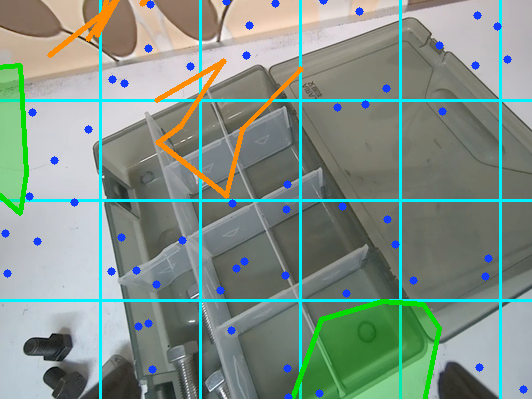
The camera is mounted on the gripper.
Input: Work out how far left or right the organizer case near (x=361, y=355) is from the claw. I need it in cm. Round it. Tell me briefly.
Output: It's 6 centimeters right.
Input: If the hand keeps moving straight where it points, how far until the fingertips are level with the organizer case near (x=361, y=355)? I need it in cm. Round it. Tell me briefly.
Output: About 11 centimeters.
